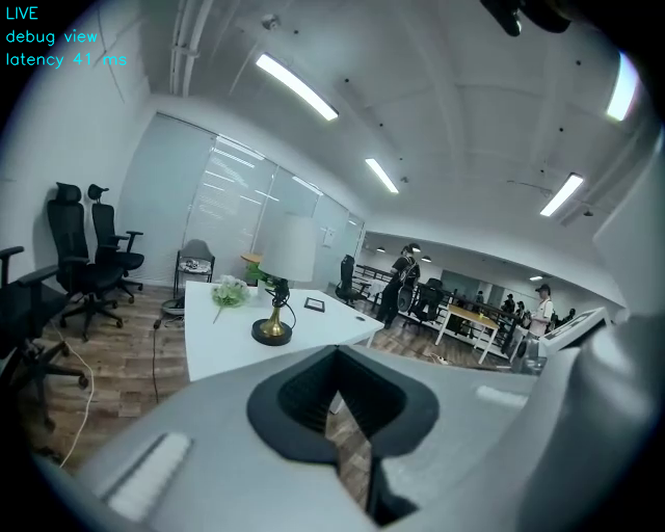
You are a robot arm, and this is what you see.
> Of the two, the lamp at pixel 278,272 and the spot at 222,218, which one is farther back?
The spot at 222,218
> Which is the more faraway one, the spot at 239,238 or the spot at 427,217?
The spot at 427,217
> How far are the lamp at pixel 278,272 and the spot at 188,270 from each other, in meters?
1.91 m
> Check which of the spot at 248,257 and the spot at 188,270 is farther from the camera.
The spot at 248,257
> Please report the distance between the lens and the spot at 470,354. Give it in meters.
2.13 m
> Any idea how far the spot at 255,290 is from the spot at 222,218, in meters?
1.95 m
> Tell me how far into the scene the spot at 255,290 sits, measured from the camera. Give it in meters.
0.78 m
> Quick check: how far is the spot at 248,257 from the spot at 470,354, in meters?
4.12 m
